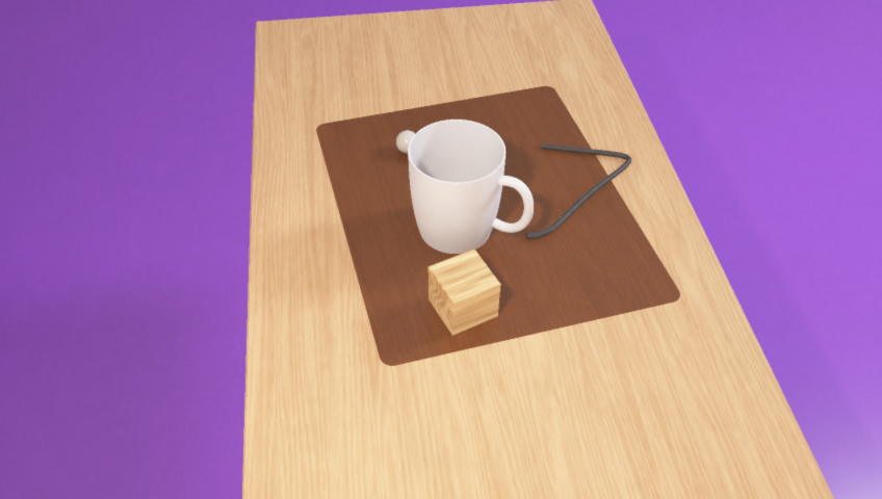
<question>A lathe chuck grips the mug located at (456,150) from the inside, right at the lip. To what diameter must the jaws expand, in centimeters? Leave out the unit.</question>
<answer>9.6</answer>
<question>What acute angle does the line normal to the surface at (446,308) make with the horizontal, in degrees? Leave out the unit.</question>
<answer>0</answer>
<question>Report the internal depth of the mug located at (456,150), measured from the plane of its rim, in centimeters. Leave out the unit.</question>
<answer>10.9</answer>
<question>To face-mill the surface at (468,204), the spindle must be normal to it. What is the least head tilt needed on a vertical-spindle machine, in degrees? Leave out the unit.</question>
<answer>89</answer>
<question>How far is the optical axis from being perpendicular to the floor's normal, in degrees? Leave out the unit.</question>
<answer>47</answer>
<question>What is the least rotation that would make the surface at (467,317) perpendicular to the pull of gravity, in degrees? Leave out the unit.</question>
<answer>90</answer>
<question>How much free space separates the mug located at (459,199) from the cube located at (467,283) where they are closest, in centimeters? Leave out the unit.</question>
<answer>3.3</answer>
